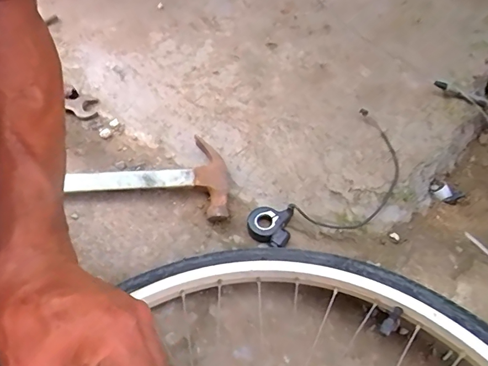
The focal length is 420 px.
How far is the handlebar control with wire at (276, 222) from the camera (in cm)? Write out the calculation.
Endpoints: (254, 240), (387, 137)
Physical span ≈ 23.6 cm
Span in the image = √((387 - 254)² + (240 - 137)²) = 168 px
Depth = focal length × physical span / span in the image = 420 × 23.6 / 168 = 59.0 cm
